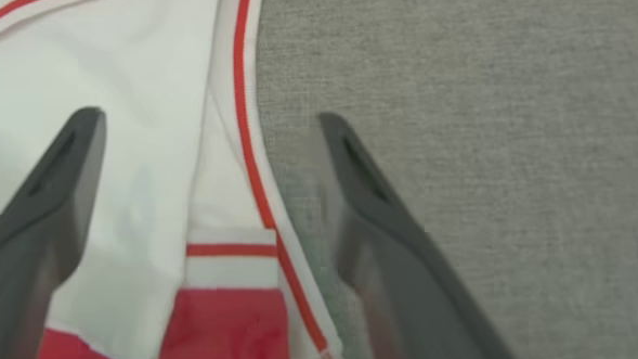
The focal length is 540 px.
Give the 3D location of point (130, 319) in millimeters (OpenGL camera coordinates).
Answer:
(-50, -38, -142)

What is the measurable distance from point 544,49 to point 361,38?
0.058 metres

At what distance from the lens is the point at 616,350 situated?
173 millimetres

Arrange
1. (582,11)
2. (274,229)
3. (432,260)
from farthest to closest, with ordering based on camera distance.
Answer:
(582,11) > (274,229) > (432,260)

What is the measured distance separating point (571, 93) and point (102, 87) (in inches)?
5.79

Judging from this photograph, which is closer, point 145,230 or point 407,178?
point 145,230

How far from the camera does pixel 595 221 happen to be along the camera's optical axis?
6.94 inches

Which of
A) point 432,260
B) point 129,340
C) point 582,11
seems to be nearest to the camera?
point 432,260

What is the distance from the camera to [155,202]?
0.152 meters

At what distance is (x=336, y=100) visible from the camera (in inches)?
6.84

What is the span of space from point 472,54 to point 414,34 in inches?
0.76

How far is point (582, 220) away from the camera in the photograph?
0.176 m

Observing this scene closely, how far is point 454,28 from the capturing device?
0.590ft

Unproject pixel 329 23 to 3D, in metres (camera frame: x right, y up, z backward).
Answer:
(0.004, 0.052, -0.177)

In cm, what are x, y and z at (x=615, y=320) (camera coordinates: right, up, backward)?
(8.3, -3.9, -17.4)

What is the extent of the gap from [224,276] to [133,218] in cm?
3.1

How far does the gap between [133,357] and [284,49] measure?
0.103 metres

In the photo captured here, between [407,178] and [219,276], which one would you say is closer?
[219,276]

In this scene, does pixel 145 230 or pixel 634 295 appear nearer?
pixel 145 230

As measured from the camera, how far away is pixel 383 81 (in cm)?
17.6

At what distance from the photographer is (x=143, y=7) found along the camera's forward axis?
6.13 inches

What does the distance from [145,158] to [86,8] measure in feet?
0.176

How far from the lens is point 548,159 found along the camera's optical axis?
0.581 feet
